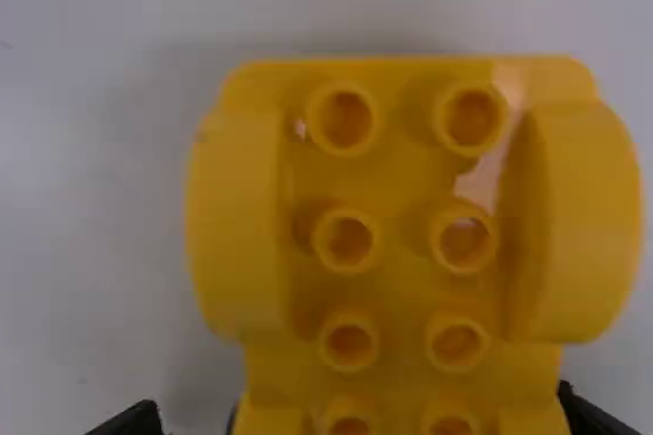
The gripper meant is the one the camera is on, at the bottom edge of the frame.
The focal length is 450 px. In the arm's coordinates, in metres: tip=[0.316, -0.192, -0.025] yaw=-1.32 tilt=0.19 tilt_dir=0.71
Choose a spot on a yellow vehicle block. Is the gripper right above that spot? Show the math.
Yellow vehicle block: pixel (400, 207)
Spot straight below the gripper: (359, 422)
Error right in the image ≈ 0.007 m
Error up in the image ≈ 0.049 m
Image right, in the arm's axes = (cos(yaw), sin(yaw)) = (cos(-1.32), sin(-1.32)) = (0.248, -0.969)
Image up, in the arm's axes = (-sin(yaw), cos(yaw)) = (0.969, 0.248)
Move = error right × image right + error up × image up = 0.007 × (0.248, -0.969) + 0.049 × (0.969, 0.248) = (0.049, 0.005) m
Goal = tip + move = (0.316, -0.192) + (0.049, 0.005) = (0.365, -0.187) m
Length of the move = √(0.049² + 0.005²) = 0.049 m
Lined up (within 0.02 m)? 0.049 ≥ 0.02, so no
